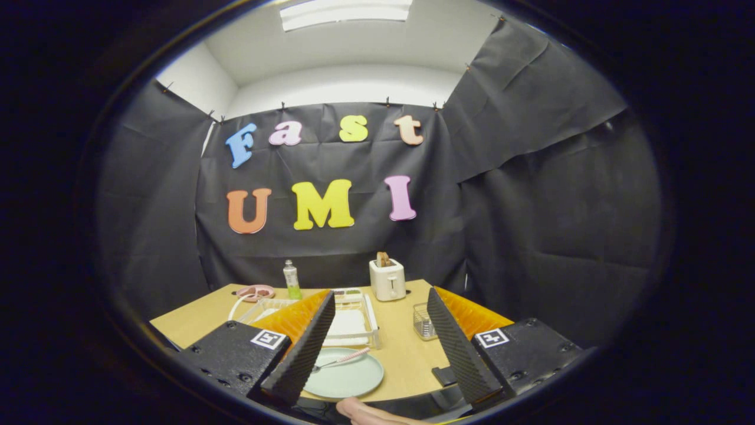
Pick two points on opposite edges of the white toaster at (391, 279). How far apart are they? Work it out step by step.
True span: about 13.8 cm
Endpoints: (370, 281), (404, 278)
Apparent span = sqrt((404 - 370)^2 + (281 - 278)^2) = 34 px
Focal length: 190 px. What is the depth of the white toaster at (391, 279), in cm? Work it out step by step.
Distance from the camera = focal length * true span / apparent span = 190 * 13.8 / 34 = 77.1 cm
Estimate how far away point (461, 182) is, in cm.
116.6
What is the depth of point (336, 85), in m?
1.15
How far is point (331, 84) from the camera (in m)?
1.15
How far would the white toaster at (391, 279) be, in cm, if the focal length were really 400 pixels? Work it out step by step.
Distance from the camera = focal length * true span / apparent span = 400 * 13.8 / 34 = 162.4 cm
